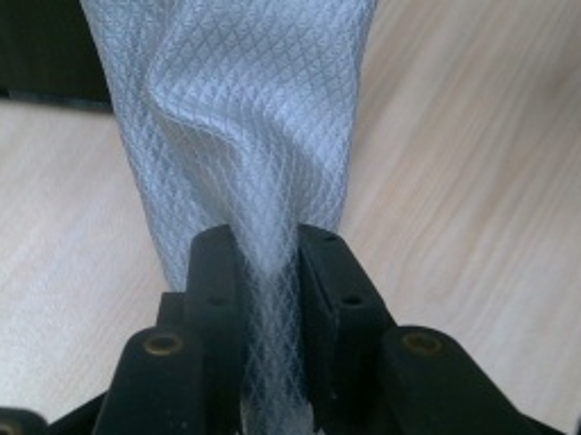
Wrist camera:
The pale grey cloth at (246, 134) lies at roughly 89 millimetres from the camera.
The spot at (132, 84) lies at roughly 99 millimetres from the camera.
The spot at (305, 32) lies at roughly 99 millimetres from the camera.
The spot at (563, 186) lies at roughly 202 millimetres from the camera.
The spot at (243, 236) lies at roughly 88 millimetres from the camera.
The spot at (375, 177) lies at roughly 185 millimetres from the camera.
